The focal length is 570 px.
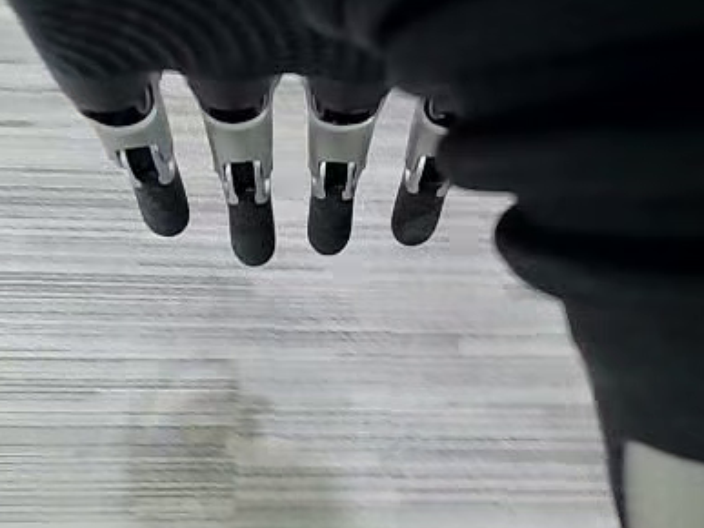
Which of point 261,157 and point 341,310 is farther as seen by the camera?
point 341,310

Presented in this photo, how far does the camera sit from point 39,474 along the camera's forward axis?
482 mm

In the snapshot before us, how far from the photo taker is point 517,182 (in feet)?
0.218

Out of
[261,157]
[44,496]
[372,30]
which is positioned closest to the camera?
[372,30]

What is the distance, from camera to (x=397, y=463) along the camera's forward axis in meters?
0.541

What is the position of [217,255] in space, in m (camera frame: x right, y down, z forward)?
(-0.142, -0.009, 0.590)

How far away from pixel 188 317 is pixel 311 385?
0.464 feet

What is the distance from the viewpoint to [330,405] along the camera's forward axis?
1.803ft

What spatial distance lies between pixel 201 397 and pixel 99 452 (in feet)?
0.349

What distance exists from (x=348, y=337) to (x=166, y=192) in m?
0.437

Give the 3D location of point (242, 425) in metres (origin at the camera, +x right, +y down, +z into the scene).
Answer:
(-0.105, 0.155, 0.529)

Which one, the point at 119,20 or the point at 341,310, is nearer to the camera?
the point at 119,20

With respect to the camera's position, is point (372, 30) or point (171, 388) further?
point (171, 388)

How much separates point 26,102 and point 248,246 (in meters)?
0.554

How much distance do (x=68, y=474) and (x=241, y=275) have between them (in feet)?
0.827

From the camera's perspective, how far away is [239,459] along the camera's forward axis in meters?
0.516

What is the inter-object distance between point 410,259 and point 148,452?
33.6 cm

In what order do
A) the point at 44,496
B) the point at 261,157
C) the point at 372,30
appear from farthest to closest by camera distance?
the point at 44,496 > the point at 261,157 > the point at 372,30

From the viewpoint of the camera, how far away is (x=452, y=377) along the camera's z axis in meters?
0.579

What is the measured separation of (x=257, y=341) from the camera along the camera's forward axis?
55.9 cm

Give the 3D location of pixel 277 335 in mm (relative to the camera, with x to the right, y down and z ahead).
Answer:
(-75, 73, 564)

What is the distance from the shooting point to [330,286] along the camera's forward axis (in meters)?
0.597

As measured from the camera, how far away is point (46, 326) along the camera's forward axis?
52.8 cm
